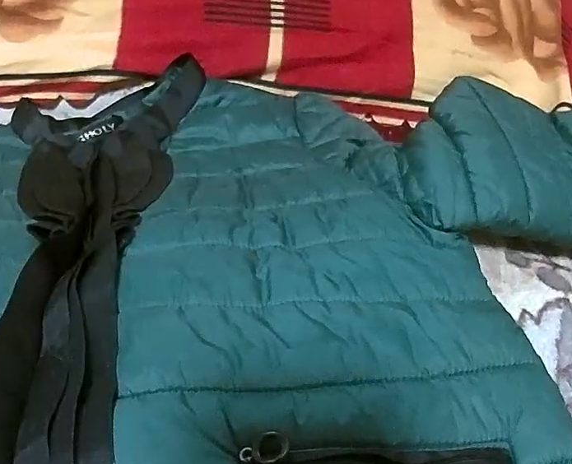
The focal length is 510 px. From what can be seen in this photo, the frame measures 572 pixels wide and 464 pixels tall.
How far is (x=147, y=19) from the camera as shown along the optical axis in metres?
0.43

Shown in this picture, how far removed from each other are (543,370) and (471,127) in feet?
0.59

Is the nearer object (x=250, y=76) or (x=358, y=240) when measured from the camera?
(x=358, y=240)

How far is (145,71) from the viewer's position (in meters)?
0.43

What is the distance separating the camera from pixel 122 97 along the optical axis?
435mm

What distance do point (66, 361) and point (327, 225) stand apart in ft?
0.53

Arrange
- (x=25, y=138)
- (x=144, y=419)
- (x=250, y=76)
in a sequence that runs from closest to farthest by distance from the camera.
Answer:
1. (x=144, y=419)
2. (x=25, y=138)
3. (x=250, y=76)

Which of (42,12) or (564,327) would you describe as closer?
(564,327)

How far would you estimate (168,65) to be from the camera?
432mm

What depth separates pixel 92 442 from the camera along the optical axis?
16.0cm

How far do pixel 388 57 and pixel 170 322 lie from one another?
0.37 meters

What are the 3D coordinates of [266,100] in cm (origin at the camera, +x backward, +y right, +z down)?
(-43.3, -1.2, -11.4)

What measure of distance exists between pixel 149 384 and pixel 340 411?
0.07 m

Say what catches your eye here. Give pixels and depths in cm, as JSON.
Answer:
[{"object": "dark green quilted jacket", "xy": [288, 322], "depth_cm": 21.7}]

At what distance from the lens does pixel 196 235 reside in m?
0.27

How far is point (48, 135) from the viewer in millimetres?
388

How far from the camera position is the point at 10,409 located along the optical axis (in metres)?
0.17

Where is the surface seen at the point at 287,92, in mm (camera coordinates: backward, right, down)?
(-463, 7, -130)
